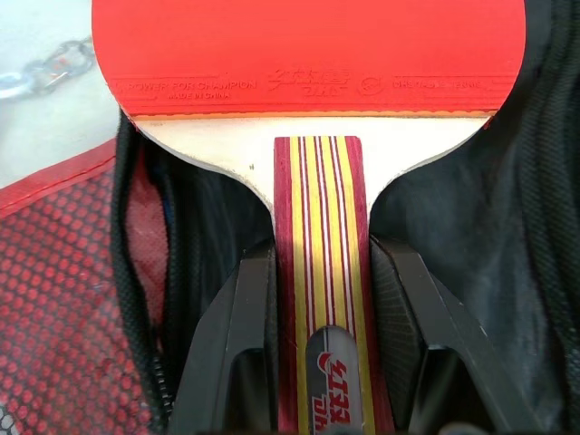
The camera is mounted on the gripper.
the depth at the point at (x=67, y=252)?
13.4 centimetres
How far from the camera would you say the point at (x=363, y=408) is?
7.5 centimetres
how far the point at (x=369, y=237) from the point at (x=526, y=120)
8.9 centimetres
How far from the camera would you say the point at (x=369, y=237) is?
9.0 centimetres
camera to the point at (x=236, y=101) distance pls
10.5 centimetres
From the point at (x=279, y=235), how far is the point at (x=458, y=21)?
8.6 centimetres
